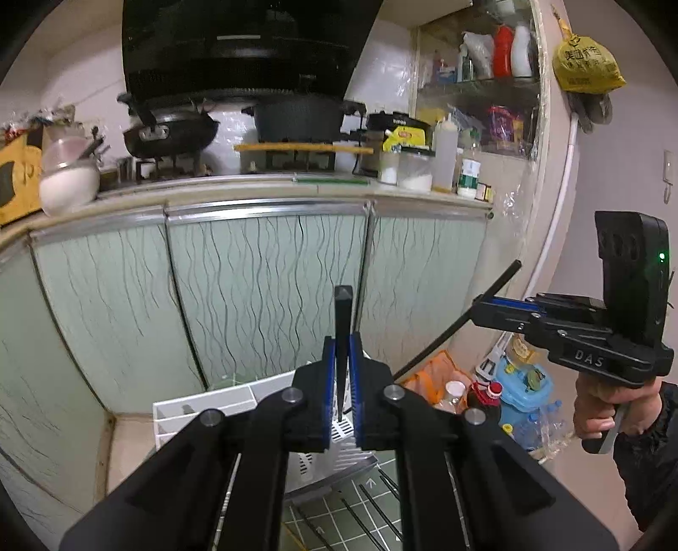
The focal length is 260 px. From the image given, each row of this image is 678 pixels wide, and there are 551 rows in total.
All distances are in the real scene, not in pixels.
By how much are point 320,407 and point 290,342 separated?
633mm

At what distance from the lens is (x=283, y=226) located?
0.54 meters

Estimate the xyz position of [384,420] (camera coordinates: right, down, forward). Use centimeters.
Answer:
(1.4, 4.2, 7.0)

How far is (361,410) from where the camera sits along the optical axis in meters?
0.07

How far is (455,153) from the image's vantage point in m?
0.67

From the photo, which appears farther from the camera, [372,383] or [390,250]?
[390,250]

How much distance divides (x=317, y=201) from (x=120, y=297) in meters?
0.52

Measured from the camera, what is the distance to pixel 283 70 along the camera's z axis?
0.72 metres

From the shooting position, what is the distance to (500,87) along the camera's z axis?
580 mm

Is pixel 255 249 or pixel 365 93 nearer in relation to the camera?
pixel 255 249

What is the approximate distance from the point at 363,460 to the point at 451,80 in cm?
125.8

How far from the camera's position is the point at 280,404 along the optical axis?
7.4 centimetres

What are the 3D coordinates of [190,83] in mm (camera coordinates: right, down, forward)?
(-555, -741, 644)

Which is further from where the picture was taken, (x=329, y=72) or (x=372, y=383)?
(x=329, y=72)

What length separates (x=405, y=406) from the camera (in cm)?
7.2

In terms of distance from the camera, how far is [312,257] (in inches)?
23.48

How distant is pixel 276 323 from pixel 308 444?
0.60 meters
